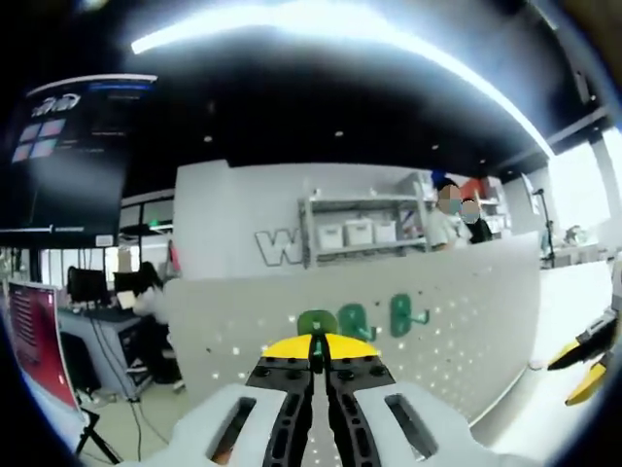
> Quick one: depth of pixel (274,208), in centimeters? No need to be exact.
~266 cm.
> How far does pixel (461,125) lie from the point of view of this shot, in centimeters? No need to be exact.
~207 cm.
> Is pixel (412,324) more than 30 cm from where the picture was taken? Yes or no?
No.
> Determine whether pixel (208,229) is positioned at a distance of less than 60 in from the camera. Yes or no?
No.
